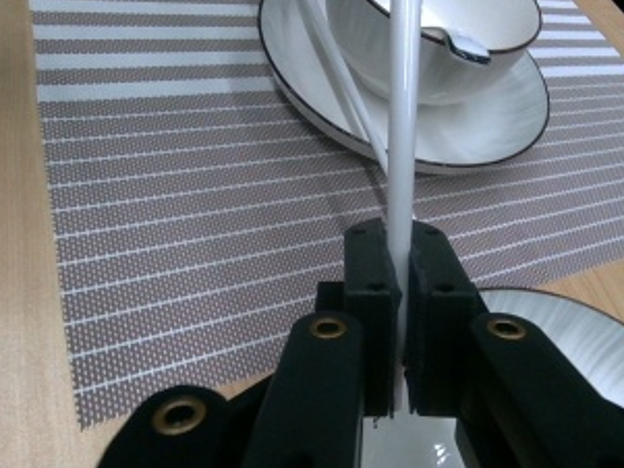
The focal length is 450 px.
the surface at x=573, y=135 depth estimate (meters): 0.304
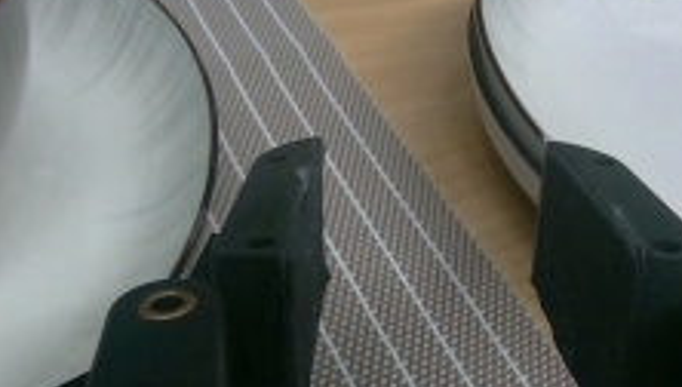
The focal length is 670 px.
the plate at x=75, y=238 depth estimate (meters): 0.157
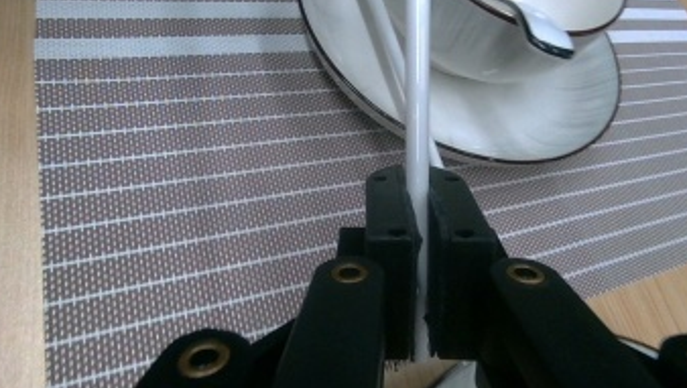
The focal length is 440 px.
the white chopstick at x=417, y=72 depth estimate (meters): 0.086
